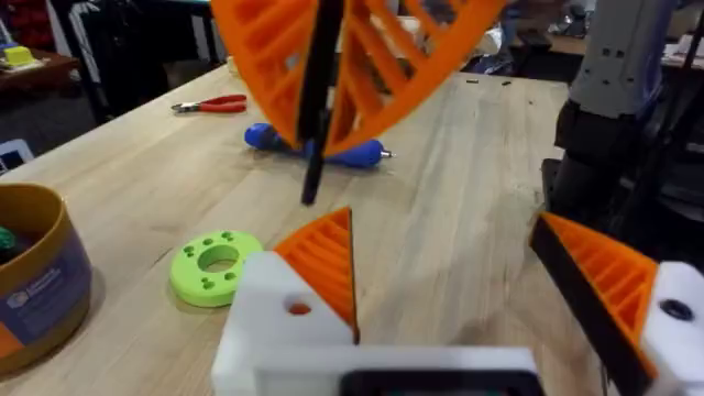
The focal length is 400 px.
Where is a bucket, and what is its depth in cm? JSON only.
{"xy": [44, 274], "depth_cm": 28.8}
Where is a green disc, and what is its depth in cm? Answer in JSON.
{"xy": [216, 264], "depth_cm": 39.9}
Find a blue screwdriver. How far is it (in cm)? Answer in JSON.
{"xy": [265, 139], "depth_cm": 58.4}
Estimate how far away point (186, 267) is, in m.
0.372
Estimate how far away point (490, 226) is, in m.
0.458
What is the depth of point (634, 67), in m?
0.357
